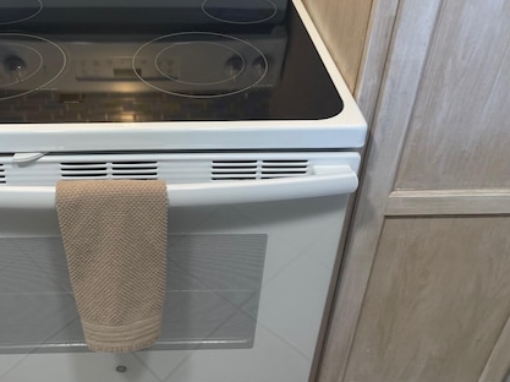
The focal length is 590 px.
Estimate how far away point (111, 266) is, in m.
0.843
